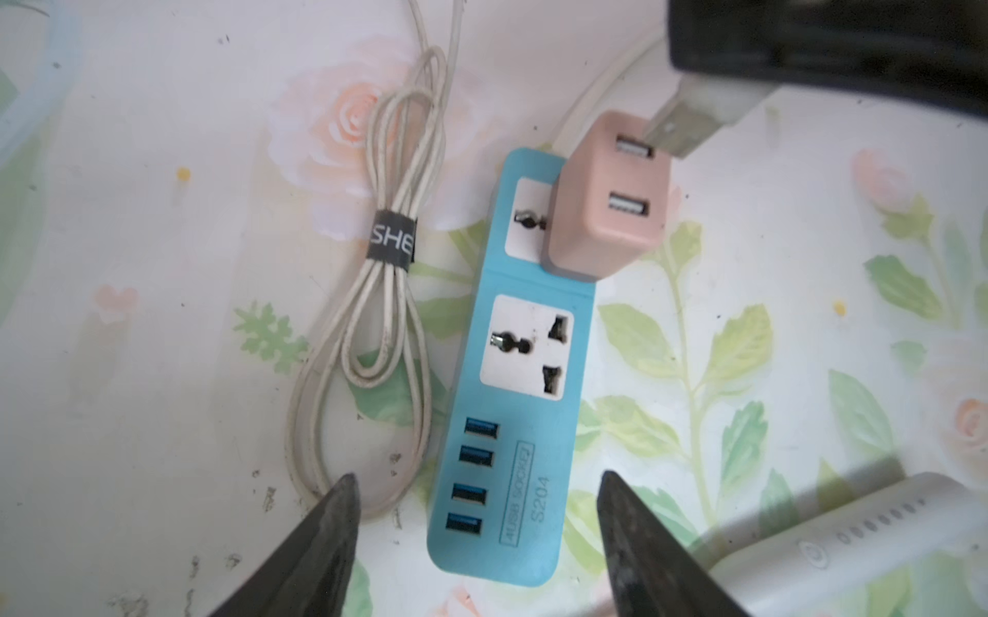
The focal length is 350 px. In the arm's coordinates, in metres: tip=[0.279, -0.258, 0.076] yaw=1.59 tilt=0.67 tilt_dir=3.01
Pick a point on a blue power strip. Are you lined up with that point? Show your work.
Blue power strip: pixel (502, 481)
Where the gripper would land, going straight down: (473, 462)
Gap right in the image ≈ 0.011 m
Gap up in the image ≈ -0.006 m
Image right, in the arm's axes = (cos(yaw), sin(yaw)) = (cos(1.59), sin(1.59)) = (-0.019, 1.000)
Image up, in the arm's axes = (-sin(yaw), cos(yaw)) = (-1.000, -0.019)
Move = gap right · image right + gap up · image up = 0.011 · (-0.019, 1.000) + (-0.006) · (-1.000, -0.019) = (0.006, 0.011) m
Target = tip + move = (0.279, -0.258) + (0.006, 0.011) = (0.285, -0.247) m
Distance to move = √(0.006² + 0.011²) = 0.013 m
Lined up (within 0.02 m)? 0.013 < 0.02, so yes
